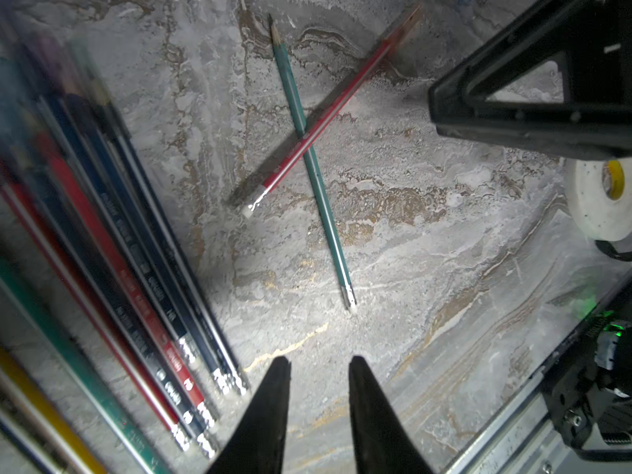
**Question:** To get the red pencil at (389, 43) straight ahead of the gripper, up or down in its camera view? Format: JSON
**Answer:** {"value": "up"}

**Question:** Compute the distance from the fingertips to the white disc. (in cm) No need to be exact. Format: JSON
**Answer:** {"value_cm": 34}

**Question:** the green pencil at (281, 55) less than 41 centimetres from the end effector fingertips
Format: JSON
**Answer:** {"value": true}

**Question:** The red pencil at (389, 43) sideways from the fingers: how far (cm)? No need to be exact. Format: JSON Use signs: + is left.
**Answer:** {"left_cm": -5}

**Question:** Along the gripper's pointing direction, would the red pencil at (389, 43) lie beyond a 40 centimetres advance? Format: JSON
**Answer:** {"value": false}

